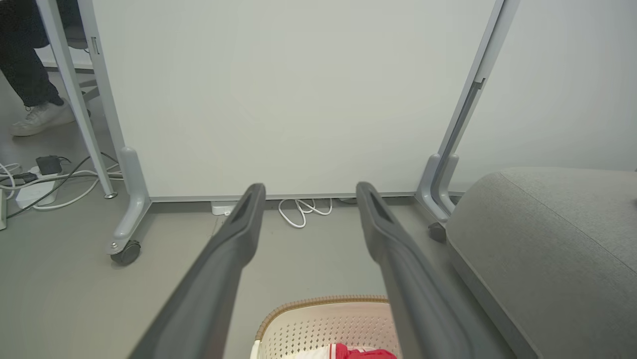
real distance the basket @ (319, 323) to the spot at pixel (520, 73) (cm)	92
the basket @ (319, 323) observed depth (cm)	45
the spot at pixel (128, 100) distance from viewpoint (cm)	58
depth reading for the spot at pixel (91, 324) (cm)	48
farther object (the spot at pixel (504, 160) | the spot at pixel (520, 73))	spot at pixel (504, 160)
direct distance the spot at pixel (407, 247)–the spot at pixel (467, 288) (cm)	78
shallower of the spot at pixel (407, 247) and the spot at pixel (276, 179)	spot at pixel (407, 247)
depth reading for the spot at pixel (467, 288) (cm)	67
